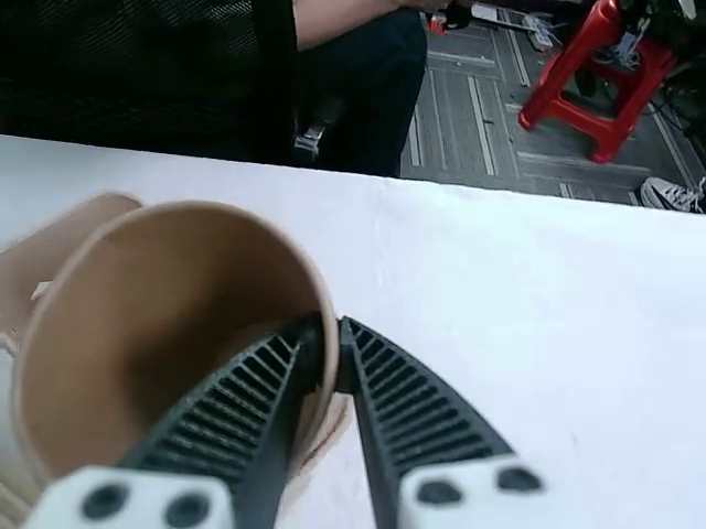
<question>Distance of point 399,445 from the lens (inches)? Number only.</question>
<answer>3.5</answer>
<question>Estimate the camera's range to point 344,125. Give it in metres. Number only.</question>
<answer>0.679</answer>
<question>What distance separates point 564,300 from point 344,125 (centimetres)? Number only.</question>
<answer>38.8</answer>
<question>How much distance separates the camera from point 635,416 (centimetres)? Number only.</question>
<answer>38.0</answer>
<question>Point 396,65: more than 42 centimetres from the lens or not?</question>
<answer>yep</answer>
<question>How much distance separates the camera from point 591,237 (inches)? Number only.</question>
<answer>18.6</answer>
